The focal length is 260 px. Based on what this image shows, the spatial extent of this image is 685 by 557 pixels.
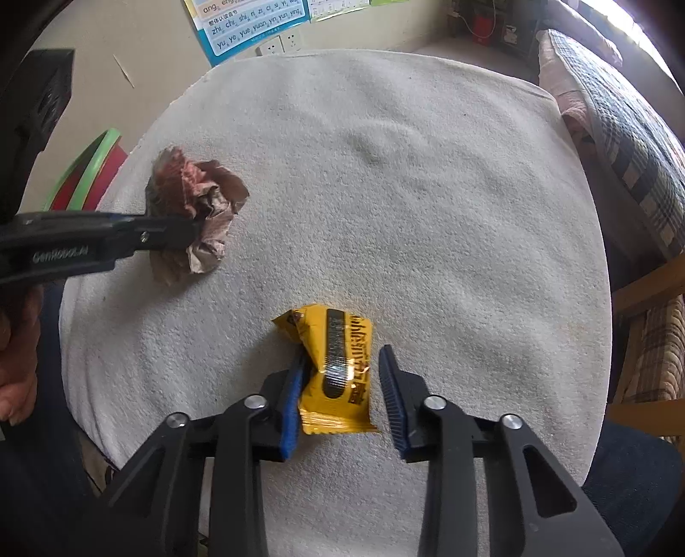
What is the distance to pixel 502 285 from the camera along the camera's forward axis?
0.14 metres

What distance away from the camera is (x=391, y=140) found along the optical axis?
0.18m

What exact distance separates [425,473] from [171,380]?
0.532 feet

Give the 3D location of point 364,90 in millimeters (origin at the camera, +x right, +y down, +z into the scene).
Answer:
(20, -200, 209)

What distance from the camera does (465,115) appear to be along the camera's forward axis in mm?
189

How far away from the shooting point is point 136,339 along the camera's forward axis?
0.15 m

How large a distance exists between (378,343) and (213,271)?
0.11 meters

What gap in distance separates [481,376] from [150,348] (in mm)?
211

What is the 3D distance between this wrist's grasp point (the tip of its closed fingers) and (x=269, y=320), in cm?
5.0

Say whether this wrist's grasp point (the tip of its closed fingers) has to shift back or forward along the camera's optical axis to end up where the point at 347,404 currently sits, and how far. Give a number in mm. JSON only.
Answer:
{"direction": "back", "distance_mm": 34}

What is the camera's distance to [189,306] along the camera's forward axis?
0.15 metres

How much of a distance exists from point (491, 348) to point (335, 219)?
121 mm

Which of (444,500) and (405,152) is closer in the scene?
(444,500)

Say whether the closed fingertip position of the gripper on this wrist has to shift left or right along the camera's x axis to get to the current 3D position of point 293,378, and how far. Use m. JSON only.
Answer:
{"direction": "left", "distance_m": 0.019}

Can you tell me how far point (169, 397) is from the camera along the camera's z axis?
13.3 cm

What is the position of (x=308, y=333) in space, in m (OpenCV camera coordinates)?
(-0.015, 0.018, 0.108)

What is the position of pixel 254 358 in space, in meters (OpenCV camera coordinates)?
(-0.050, 0.038, 0.138)

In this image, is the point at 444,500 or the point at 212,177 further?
the point at 212,177

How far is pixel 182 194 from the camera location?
11.8cm

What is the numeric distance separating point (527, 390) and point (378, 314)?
102mm

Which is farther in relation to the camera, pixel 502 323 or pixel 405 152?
pixel 405 152

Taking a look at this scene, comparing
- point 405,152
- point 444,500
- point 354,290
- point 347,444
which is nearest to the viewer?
point 444,500

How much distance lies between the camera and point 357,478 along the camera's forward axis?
0.369 feet

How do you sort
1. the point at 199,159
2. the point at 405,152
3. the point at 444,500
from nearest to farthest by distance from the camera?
the point at 444,500
the point at 405,152
the point at 199,159

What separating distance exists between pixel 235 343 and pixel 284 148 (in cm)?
15.3

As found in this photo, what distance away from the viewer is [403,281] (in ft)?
0.47

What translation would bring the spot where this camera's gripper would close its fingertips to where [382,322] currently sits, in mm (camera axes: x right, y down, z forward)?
(19, -19, 9)
